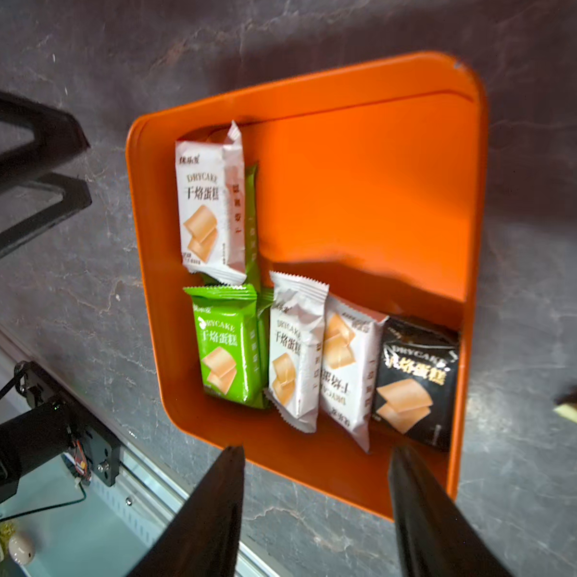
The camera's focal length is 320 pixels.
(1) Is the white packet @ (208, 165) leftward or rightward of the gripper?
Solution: Confirmed: left.
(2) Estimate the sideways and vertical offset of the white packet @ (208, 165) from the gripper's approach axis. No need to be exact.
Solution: It's 0.07 m to the left and 0.06 m up in the gripper's frame.
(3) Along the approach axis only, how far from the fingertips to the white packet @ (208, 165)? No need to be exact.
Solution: The white packet @ (208, 165) is 0.14 m ahead.
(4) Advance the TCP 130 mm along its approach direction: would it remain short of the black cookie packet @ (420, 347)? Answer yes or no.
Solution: no
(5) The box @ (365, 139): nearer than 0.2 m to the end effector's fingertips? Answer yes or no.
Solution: yes
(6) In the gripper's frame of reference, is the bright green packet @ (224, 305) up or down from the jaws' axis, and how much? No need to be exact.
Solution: You'd move 0.02 m down.
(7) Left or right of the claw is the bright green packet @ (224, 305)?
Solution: My answer: left.
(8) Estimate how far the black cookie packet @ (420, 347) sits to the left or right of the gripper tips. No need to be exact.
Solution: Close to 0.05 m to the right.
